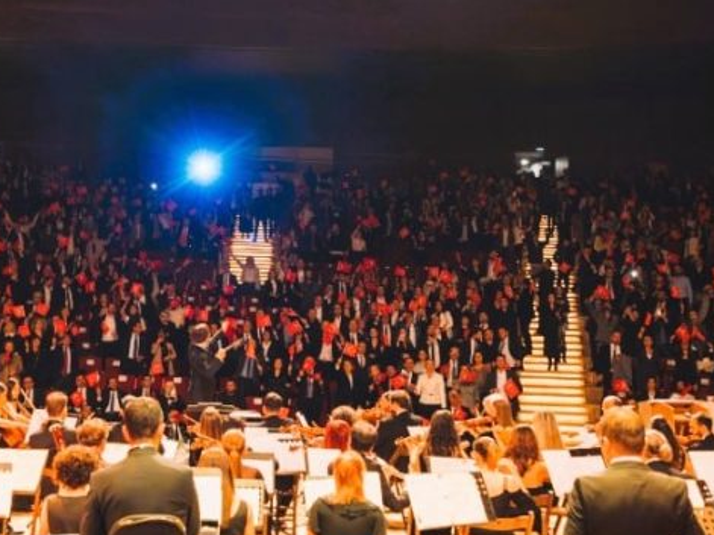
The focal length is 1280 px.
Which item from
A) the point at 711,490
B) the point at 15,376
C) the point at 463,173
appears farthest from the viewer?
the point at 463,173

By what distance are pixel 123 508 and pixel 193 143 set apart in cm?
1919

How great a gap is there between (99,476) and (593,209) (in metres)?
15.5

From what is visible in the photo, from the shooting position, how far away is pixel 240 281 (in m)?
18.3

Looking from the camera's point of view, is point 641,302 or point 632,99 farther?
point 632,99

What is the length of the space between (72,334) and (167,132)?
28.1 feet

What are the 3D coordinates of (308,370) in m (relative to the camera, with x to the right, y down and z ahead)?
(-0.57, 1.21, 14.98)

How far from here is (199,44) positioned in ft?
63.9

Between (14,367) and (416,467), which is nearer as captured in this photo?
(416,467)

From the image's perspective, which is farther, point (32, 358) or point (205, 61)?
point (205, 61)

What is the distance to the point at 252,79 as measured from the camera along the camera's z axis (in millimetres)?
22592

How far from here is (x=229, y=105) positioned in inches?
927

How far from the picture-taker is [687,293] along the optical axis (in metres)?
17.1

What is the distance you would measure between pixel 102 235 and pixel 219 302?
2874mm

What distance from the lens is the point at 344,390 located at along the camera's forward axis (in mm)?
15100

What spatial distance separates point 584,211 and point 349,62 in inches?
173

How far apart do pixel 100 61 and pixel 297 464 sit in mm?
13011

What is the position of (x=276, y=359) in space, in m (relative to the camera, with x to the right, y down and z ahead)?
(-0.96, 1.10, 15.21)

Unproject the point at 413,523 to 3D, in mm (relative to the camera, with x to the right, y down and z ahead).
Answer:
(376, 1736, 8684)

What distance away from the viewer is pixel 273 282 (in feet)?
55.9

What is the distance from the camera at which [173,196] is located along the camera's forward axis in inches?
811

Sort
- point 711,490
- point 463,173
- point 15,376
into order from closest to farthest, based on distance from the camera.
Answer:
point 711,490
point 15,376
point 463,173

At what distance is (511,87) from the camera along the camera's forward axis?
23.0 meters
